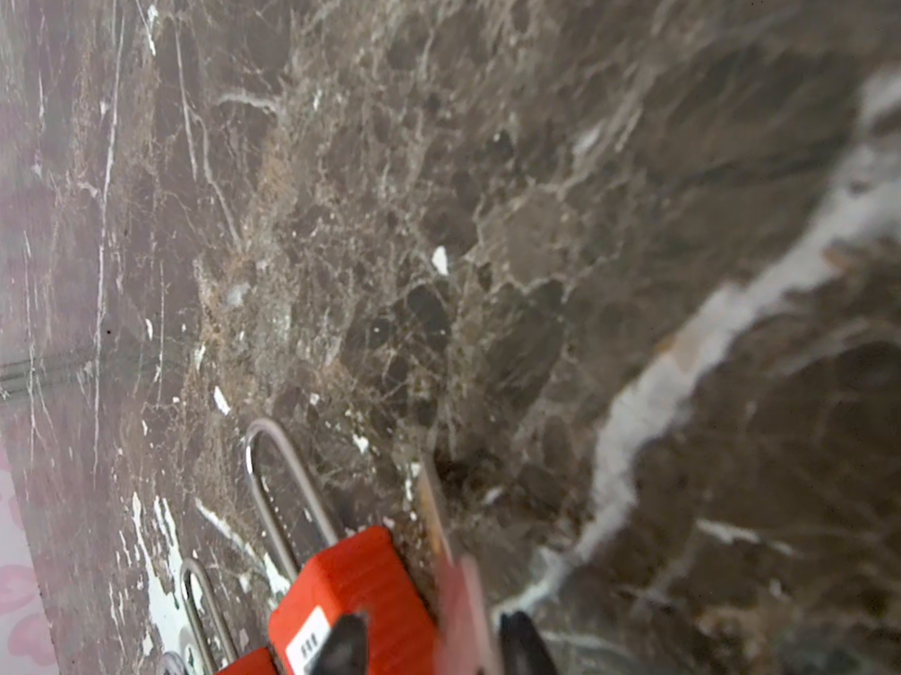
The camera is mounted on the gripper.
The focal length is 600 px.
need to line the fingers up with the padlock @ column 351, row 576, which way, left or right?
left
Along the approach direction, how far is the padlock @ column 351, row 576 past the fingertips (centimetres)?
3
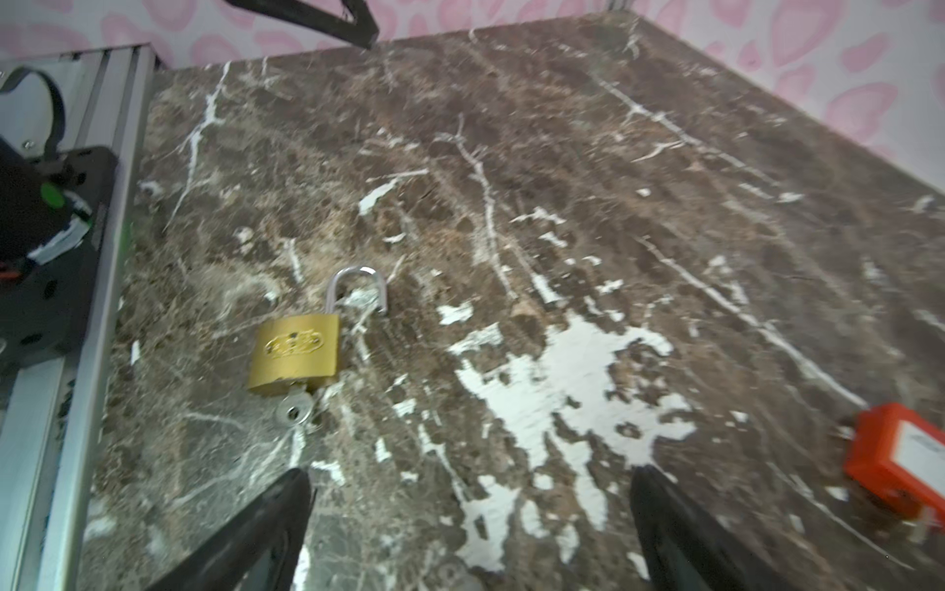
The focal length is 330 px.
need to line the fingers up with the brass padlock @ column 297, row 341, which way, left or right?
left
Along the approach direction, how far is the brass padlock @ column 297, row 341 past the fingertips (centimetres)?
10
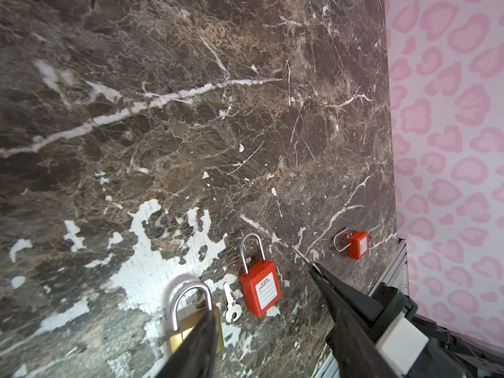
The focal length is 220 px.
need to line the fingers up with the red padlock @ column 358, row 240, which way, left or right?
right
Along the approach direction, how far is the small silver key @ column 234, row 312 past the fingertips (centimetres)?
10
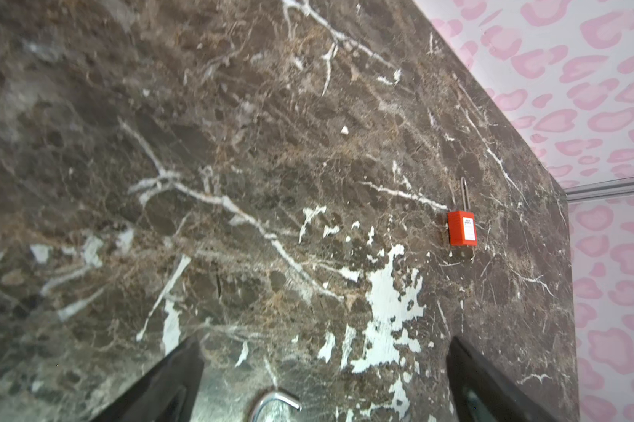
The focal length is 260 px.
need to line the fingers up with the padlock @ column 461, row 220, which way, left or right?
right
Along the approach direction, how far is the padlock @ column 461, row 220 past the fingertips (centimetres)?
25
